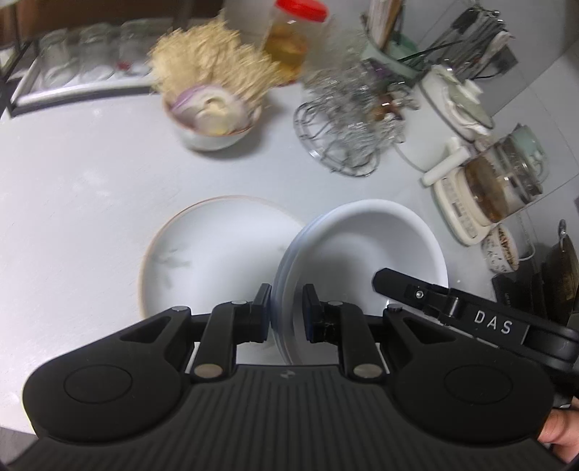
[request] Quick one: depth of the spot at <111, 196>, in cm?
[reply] 25.6 cm
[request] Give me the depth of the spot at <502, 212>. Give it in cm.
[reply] 44.7 cm
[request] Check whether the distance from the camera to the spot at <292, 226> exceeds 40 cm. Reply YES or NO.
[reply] NO
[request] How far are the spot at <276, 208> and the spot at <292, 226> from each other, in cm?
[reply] 2.4 cm
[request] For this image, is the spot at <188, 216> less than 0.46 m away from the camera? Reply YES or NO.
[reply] YES
